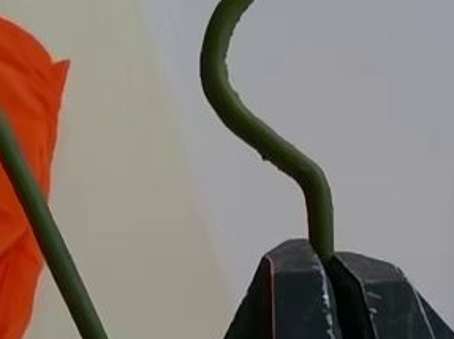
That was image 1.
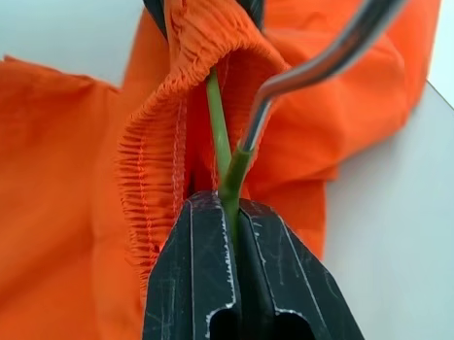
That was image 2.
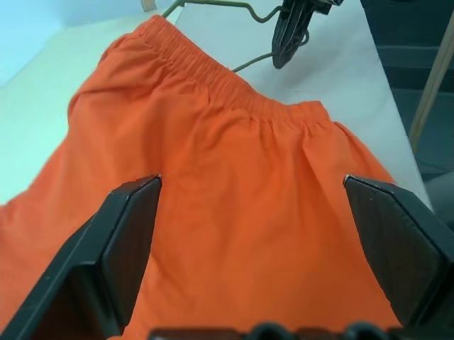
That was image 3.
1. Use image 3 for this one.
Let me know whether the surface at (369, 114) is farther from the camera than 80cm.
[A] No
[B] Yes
A
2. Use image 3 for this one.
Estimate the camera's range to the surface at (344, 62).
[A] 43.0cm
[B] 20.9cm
A
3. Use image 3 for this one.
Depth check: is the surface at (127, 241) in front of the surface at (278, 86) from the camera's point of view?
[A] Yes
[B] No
A
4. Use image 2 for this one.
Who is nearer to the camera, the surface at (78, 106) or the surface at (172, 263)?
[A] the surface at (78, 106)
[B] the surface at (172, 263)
B
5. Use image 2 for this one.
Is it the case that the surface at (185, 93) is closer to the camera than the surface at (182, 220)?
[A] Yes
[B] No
B
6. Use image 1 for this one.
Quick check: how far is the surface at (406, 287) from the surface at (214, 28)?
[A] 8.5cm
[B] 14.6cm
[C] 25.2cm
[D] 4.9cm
D
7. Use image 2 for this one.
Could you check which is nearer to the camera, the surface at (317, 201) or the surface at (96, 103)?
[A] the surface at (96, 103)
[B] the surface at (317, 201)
B
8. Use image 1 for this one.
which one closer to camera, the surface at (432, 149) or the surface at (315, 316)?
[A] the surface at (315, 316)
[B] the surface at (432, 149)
A
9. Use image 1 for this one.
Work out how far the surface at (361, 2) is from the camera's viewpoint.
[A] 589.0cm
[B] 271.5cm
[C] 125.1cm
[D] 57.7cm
D
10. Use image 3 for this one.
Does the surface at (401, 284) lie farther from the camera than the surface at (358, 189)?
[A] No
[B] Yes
A
